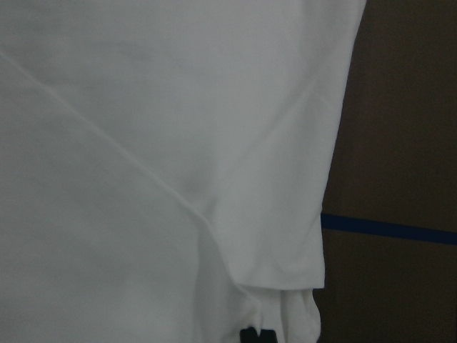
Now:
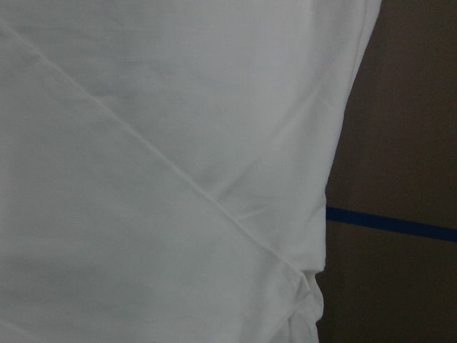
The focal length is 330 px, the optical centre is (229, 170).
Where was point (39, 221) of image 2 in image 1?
out of view
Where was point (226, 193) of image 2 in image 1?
[214, 203]
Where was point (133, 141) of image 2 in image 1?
[98, 142]
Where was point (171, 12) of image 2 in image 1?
out of view
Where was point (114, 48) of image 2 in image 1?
[71, 24]
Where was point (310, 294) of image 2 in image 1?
[309, 314]
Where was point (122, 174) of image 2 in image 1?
[86, 183]
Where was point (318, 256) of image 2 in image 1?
[319, 274]
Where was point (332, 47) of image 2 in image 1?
[325, 38]
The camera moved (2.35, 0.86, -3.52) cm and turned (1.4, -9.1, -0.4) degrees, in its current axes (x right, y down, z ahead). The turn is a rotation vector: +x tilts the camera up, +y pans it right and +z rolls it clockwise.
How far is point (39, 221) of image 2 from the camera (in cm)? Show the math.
Match in image 1: out of view, so can't triangulate
Depth: about 20.4 cm
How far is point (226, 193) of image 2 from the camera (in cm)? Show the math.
Match in image 1: (214, 203)
Lens distortion: small
Corrected for the turn = (214, 203) rotated by (-1.4, 9.1, 0.4) degrees = (266, 211)
Disparity in x = 266 - 226 = 40 px
Pixels from centre = 266 - 229 = 37 px
Depth = (focal length * move right - pixels from centre * move ahead) / disparity = (330 * 2.35 - 37 * (-3.52)) / 40 = (775.5 - (-130.24)) / 40 = 905.74 / 40 = 22.6 cm
